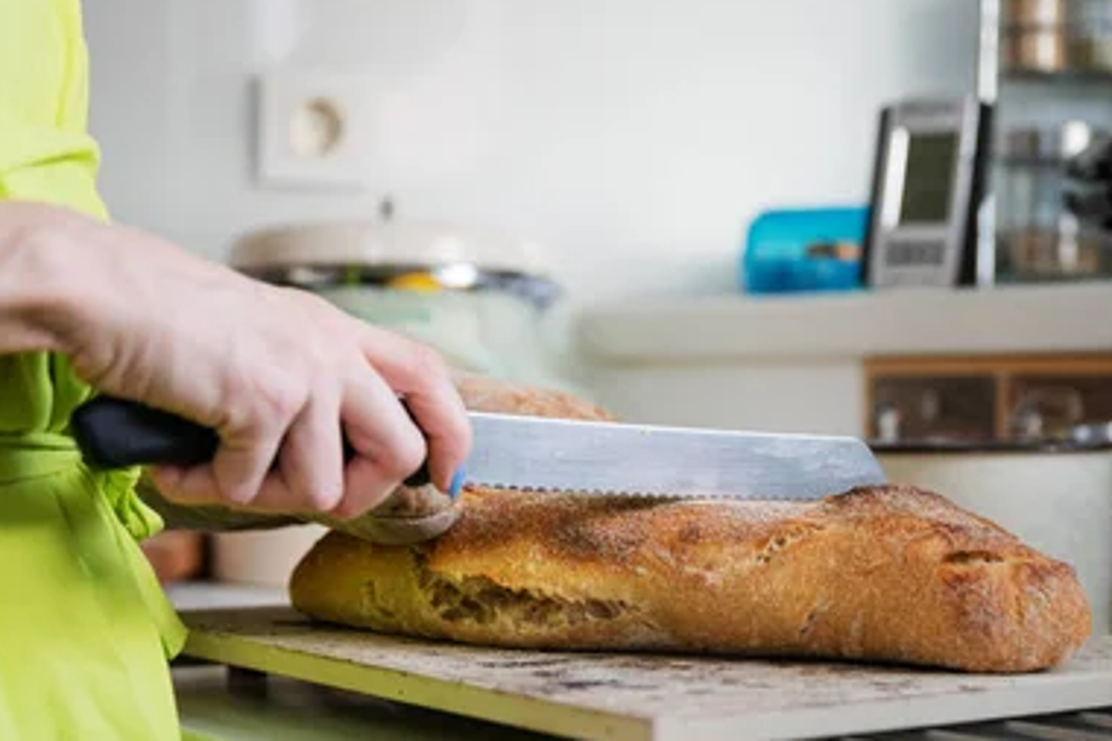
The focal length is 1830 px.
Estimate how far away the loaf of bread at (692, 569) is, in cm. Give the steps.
Edges: (308, 549), (1085, 590)
Actual size ≈ 30.7 cm
Size in the image = √((1085 - 308)² + (590 - 549)²) = 778 px
Depth = focal length × actual size / size in the image = 1830 × 30.7 / 778 = 72.2 cm
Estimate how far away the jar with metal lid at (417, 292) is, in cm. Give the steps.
Edges: (239, 236), (567, 381)
Actual size ≈ 28.5 cm
Size in the image = √((567 - 239)² + (381 - 236)²) = 359 px
Depth = focal length × actual size / size in the image = 1830 × 28.5 / 359 = 145.3 cm
